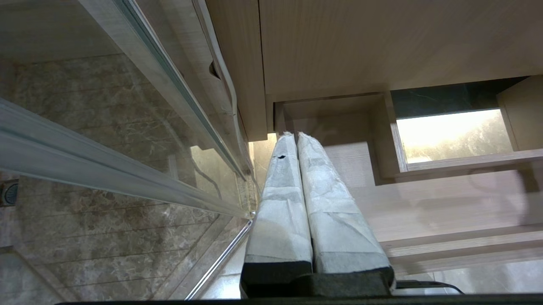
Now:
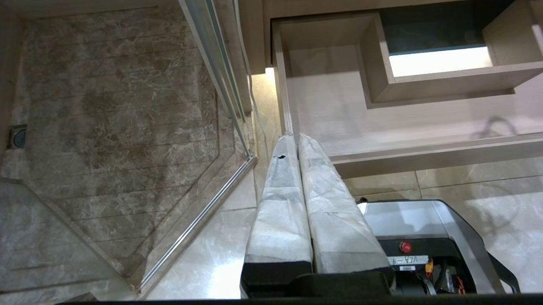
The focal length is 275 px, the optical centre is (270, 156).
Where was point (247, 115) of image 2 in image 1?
[248, 173]
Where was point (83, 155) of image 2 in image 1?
[77, 215]
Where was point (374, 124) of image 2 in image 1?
[383, 202]
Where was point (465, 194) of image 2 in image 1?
hidden
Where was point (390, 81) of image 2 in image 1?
[401, 168]
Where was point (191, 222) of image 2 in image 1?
[190, 291]
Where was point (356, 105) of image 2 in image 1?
[364, 180]
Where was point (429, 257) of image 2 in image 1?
out of view
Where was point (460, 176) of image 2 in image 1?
hidden
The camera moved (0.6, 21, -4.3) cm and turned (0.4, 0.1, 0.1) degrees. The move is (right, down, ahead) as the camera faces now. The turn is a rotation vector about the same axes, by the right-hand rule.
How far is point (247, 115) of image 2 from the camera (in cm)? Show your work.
In image 1: (248, 173)
Lens distortion: small
Without the rotation = (248, 173) rotated by (-0.4, -0.1, -0.1) degrees = (248, 175)
Disparity in y = 175 - 115 = 60 px
Pixels from centre = 175 - 156 = 19 px
Depth = (focal length × move down - pixels from centre × move ahead) / disparity = (275 × 21 - 19 × (-4.3)) / 60 = (5775 - (-81.7)) / 60 = 5856.7 / 60 = 97.6 cm
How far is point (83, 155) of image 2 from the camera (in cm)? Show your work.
In image 1: (77, 215)
Lens distortion: small
Without the rotation = (77, 215) rotated by (-0.4, -0.1, -0.1) degrees = (76, 217)
Disparity in y = 217 - 155 = 62 px
Pixels from centre = 217 - 156 = 61 px
Depth = (focal length × move down - pixels from centre × move ahead) / disparity = (275 × 21 - 61 × (-4.3)) / 62 = (5775 - (-262.3)) / 62 = 6037.3 / 62 = 97.4 cm
